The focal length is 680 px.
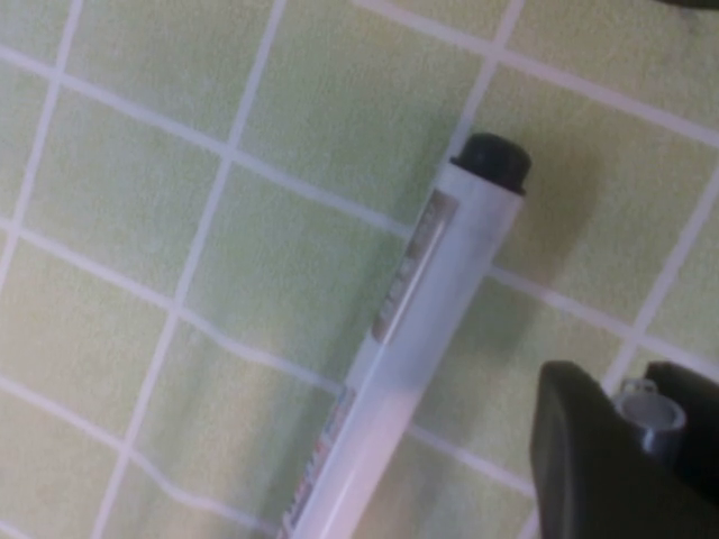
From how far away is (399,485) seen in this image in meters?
0.164

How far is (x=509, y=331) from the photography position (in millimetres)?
152

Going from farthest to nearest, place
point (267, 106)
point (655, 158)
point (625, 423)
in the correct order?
point (267, 106)
point (655, 158)
point (625, 423)

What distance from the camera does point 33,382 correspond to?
19.0 centimetres

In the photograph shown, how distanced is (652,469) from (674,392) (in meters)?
0.038

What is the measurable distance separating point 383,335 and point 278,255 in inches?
1.37

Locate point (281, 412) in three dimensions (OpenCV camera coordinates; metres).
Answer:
(-0.017, 0.034, 0.170)

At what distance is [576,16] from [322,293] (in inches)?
3.20

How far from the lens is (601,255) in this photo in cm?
14.5

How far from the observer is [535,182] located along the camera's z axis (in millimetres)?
146

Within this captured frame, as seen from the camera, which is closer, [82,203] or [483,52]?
[483,52]

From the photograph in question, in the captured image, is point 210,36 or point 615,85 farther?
point 210,36

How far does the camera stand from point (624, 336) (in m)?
0.145

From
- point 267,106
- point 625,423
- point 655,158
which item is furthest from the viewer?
point 267,106

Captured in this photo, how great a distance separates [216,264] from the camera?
0.557ft

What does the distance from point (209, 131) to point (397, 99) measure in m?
0.047

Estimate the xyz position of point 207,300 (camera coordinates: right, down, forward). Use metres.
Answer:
(-0.036, 0.006, 0.172)

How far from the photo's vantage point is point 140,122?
0.557 ft

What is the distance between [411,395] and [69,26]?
0.124 metres

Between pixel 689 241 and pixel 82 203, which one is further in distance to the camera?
pixel 82 203

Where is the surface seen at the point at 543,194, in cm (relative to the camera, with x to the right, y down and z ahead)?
(4.1, -1.8, 14.6)

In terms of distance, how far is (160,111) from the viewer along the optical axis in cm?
16.8

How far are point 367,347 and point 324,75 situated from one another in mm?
63
